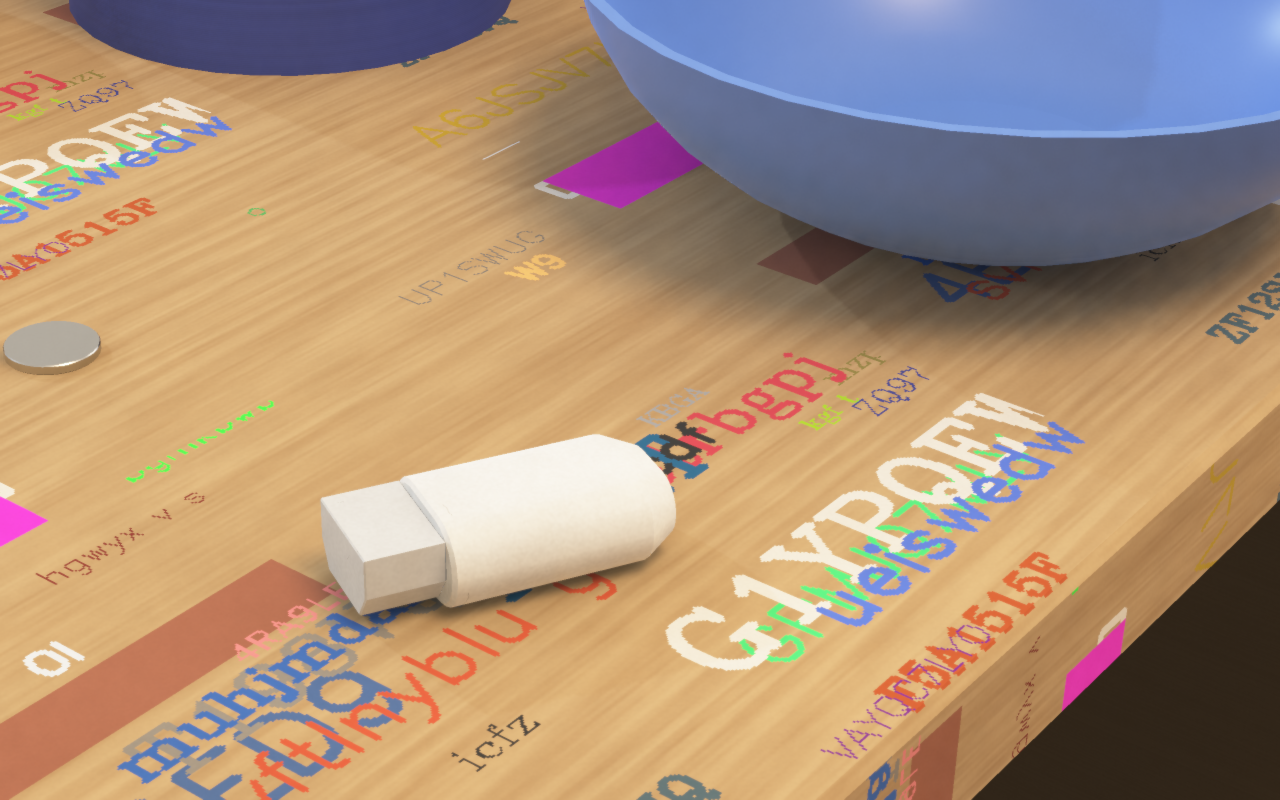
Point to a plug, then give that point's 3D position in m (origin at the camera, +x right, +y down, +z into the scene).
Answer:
(497, 524), at (-0.023, 0.020, 0.401)

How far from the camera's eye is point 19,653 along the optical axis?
1.289ft

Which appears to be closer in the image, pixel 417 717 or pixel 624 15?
pixel 417 717

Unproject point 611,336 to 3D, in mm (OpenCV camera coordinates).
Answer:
(-6, -12, 488)

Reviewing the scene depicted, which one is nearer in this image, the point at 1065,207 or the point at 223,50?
the point at 1065,207

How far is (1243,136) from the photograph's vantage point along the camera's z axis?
461 millimetres

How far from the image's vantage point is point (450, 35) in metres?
0.613

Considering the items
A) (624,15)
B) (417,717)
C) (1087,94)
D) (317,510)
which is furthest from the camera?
(1087,94)

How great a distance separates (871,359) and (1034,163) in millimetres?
52

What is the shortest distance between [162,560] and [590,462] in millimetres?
73

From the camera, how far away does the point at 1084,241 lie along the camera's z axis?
48.0 cm

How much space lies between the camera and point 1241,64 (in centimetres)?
56.8

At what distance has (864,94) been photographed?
1.913ft

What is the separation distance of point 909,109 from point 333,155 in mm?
132

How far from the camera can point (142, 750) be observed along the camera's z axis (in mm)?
373

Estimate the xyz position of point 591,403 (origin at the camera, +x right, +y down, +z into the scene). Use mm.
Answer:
(-9, 1, 465)

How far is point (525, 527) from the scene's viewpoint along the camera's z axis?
1.320ft

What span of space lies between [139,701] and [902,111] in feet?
0.862
